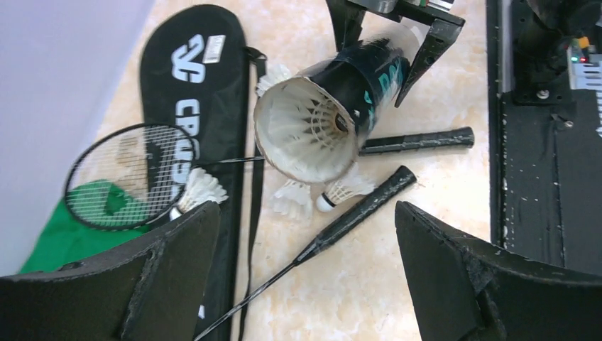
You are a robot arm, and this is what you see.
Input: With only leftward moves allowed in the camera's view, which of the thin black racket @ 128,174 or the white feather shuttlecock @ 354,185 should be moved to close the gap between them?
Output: The white feather shuttlecock
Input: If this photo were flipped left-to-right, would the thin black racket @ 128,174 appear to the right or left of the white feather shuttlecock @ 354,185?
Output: Right
